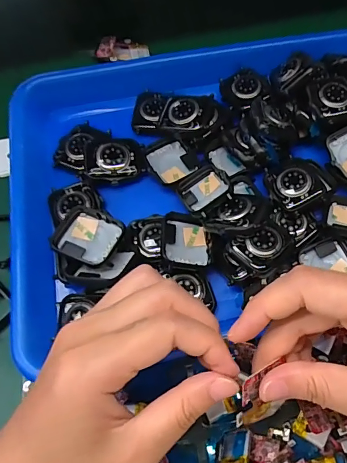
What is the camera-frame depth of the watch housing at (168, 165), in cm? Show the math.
Edges: (151, 172), (190, 148)
Actual size parallel to the image plane ≈ 3.6 cm
Size in pixels = √((190 − 151)² + (172 − 148)²) = 46 px
Focal length ≈ 400 px
Depth = focal length × actual size ÷ size in pixels = 400 × 3.6 ÷ 46 = 31.3 cm
